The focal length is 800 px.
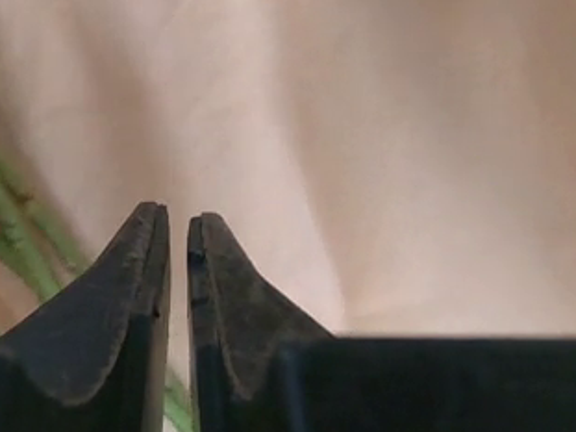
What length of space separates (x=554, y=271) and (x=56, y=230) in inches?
5.01

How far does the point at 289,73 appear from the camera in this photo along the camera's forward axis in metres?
0.195

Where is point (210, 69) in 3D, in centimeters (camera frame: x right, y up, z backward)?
(-1.9, 3.6, -19.4)

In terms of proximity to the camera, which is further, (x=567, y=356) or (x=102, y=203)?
(x=102, y=203)

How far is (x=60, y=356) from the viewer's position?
0.079 meters

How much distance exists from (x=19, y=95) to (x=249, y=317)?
12.9 cm

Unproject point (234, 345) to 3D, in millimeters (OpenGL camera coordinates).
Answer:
(-6, -13, -84)

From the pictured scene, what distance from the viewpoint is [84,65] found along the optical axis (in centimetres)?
19.4

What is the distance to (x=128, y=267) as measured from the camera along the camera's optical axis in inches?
4.32

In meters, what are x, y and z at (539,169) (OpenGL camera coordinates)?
(0.060, 0.012, -0.203)

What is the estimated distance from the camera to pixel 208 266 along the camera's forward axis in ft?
0.362

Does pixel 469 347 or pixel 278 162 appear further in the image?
pixel 278 162

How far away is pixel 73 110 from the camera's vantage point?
0.198 m

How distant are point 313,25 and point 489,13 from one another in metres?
0.041

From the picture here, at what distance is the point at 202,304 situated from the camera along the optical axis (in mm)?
98

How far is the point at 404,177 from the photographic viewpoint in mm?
204

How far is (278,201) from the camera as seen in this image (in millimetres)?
206

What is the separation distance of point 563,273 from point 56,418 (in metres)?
0.187

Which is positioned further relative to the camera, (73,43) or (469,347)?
(73,43)

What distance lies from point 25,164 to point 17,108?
1.5cm
